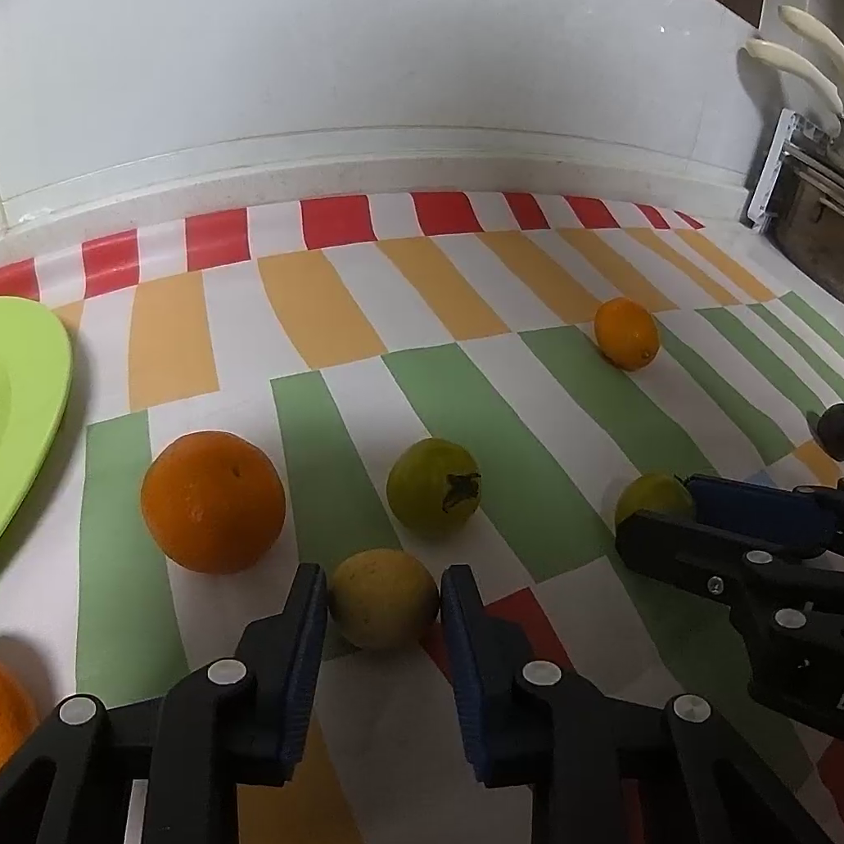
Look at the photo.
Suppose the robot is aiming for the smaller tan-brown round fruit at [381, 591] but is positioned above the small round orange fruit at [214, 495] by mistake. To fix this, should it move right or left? right
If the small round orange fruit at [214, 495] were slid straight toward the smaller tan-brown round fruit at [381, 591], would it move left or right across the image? right
